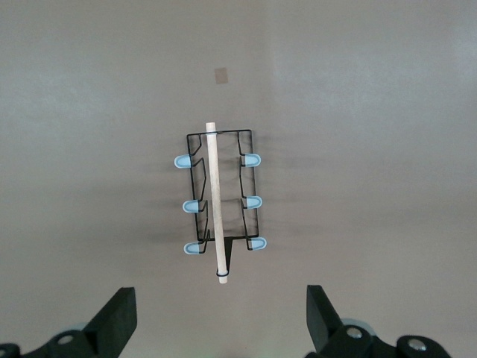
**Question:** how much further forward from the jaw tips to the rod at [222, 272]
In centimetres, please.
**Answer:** 29.1 cm

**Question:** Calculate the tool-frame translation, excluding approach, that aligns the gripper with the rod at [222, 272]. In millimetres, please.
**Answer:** Left 20 mm / down 109 mm

